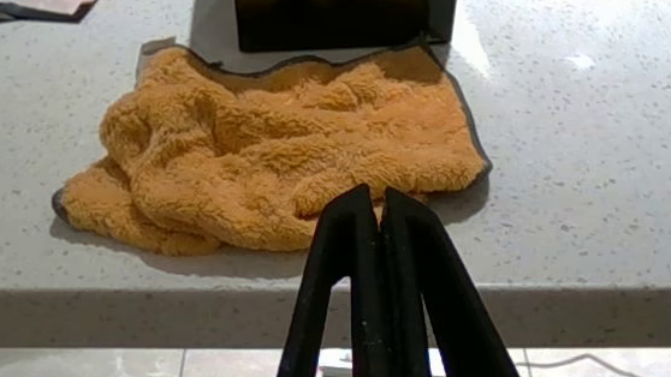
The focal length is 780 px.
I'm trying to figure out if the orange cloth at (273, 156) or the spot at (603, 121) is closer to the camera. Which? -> The orange cloth at (273, 156) is in front.
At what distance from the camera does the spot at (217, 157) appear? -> The depth is 36.7 cm.
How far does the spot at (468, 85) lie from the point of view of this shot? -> 46.3 cm.
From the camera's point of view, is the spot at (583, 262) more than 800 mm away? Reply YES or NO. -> NO
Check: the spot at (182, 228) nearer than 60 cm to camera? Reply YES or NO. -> YES
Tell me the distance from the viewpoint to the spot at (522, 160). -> The camera is 40.4 cm from the spot at (522, 160).
